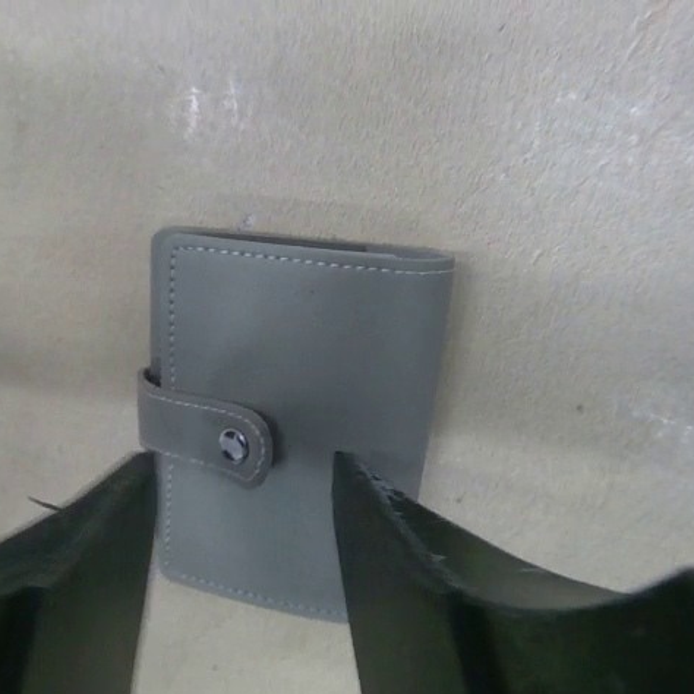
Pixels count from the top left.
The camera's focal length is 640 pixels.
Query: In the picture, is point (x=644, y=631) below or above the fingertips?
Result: below
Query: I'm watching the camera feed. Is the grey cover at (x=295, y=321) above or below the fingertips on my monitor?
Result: above
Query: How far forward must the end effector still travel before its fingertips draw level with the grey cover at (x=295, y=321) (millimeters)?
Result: 32
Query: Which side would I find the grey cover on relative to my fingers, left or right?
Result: right
